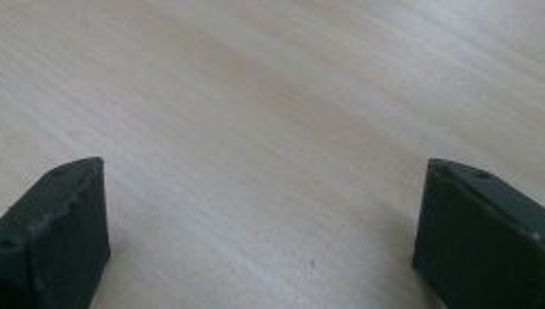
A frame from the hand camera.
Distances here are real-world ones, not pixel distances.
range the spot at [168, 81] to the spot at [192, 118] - 1.4 cm.
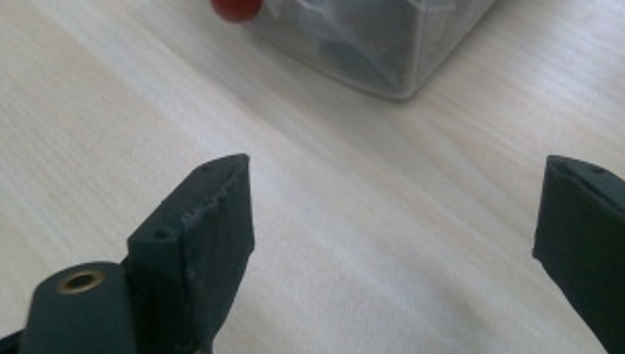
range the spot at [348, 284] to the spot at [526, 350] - 5.3 cm.
